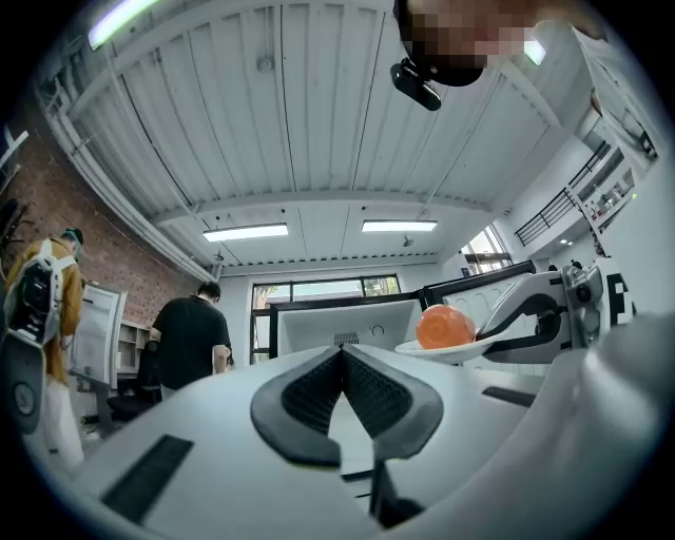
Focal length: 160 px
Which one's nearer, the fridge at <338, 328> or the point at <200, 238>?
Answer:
Looks like the fridge at <338, 328>.
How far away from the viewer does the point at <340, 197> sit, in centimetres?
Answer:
Maybe 182.0 cm.
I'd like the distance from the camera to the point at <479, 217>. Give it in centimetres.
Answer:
I'd estimate 242.9 cm.
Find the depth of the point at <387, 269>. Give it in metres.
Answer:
Approximately 3.893 m.
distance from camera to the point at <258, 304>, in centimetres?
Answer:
Depth: 327.9 cm.
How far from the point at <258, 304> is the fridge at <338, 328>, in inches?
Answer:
Approximately 130.3 in.
